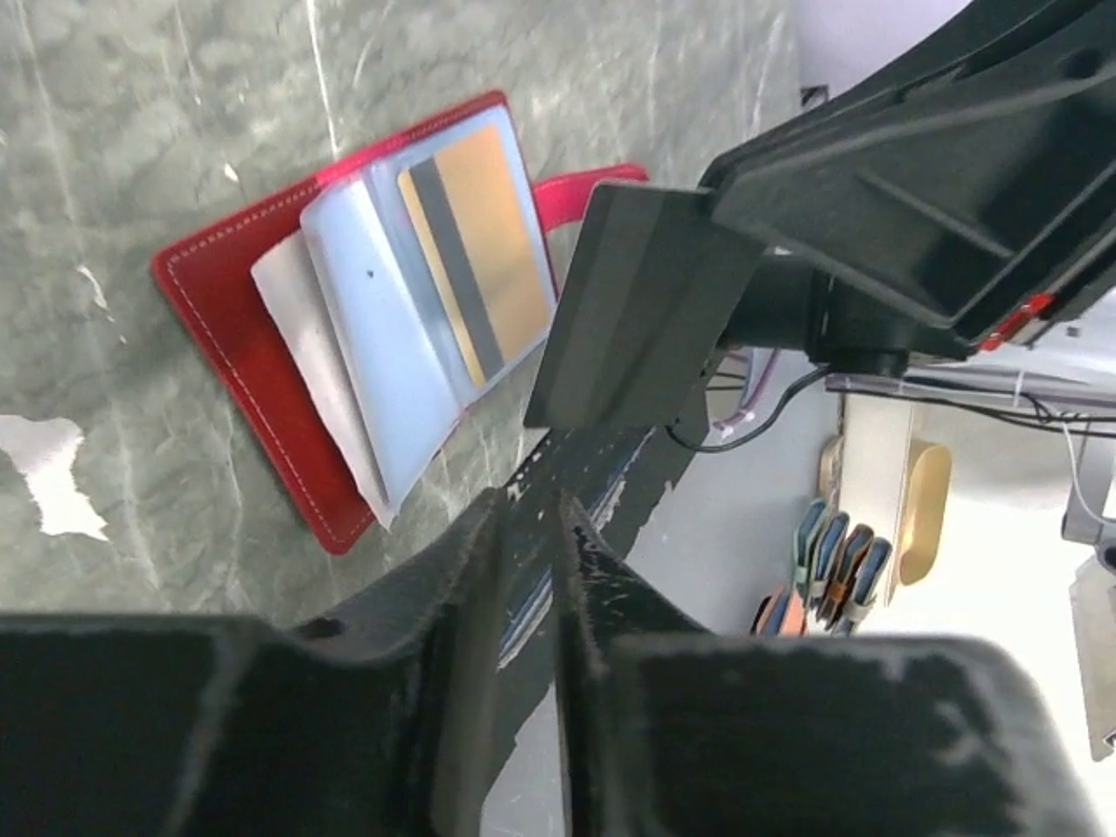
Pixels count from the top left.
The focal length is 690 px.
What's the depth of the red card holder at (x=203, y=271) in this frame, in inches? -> about 7.1 inches
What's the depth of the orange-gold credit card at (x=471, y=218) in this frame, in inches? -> about 9.9 inches
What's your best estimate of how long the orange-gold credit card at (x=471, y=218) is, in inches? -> about 3.4 inches
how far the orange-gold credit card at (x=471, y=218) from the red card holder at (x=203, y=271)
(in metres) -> about 0.101 metres
